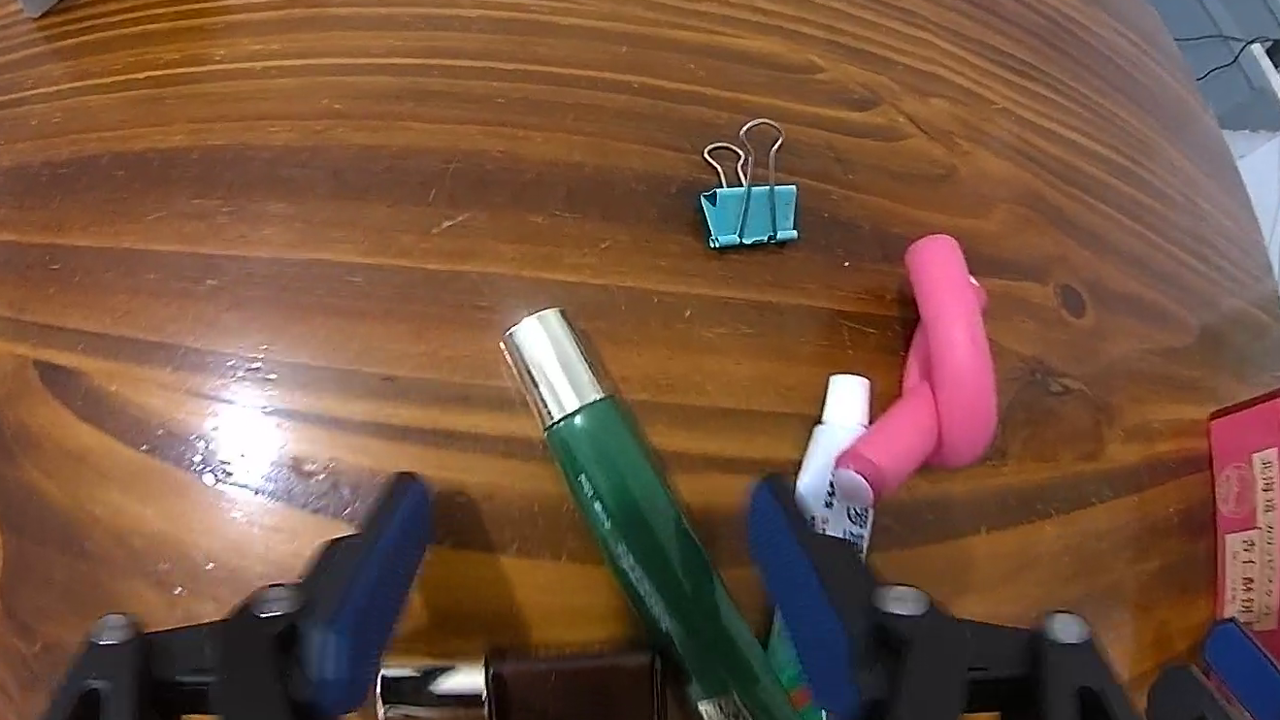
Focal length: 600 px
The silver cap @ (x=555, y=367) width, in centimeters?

The silver cap @ (x=555, y=367): about 1.5 centimeters.

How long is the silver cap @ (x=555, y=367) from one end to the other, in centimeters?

It measures roughly 2.3 centimeters.

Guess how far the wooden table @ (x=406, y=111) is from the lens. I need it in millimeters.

162 millimeters.

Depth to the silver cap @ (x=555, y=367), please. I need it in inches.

Maybe 5.0 inches.

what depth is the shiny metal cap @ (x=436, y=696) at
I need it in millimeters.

101 millimeters.

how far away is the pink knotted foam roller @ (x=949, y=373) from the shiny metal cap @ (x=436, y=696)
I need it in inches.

5.2 inches

